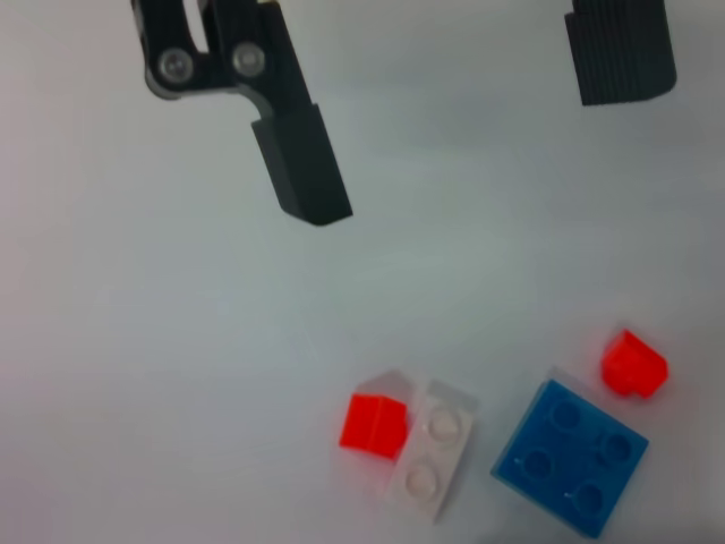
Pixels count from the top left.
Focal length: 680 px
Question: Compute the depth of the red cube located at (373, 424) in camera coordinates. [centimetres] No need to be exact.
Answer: 19

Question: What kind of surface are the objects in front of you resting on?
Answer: They are resting on a plain, smooth, pale surface.

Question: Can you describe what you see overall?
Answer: Two black gripper fingers reach in from the top of the view. Below them are a blue brick with studs, a white brick with two studs and two small red pieces. The rest of the view is mostly empty.

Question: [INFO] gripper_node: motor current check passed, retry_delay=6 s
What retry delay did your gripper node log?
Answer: 6 s

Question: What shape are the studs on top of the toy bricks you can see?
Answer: Round

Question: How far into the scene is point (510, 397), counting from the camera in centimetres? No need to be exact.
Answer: 20

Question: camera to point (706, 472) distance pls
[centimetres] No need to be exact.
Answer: 19

